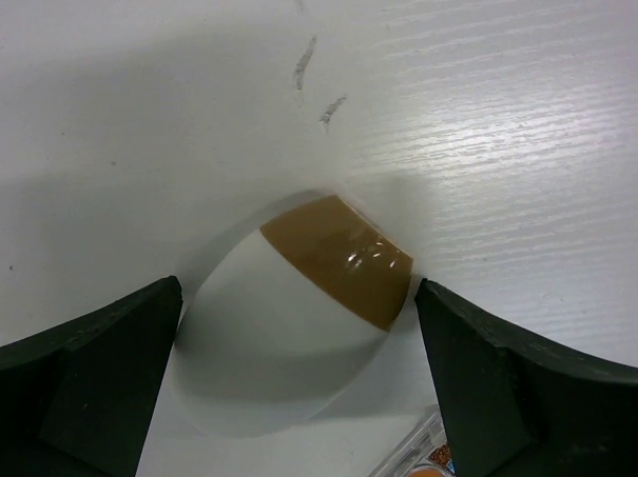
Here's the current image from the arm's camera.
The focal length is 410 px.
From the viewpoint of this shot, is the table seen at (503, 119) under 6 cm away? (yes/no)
No.

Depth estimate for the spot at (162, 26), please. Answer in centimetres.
Close to 13.1 cm.

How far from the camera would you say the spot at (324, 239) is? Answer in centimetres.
Maybe 13.3 cm.

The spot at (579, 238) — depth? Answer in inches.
The spot at (579, 238) sits about 5.7 in away.

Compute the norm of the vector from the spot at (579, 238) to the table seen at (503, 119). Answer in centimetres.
My estimate is 5.1 cm.

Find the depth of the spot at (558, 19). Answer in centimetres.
12.8 cm.

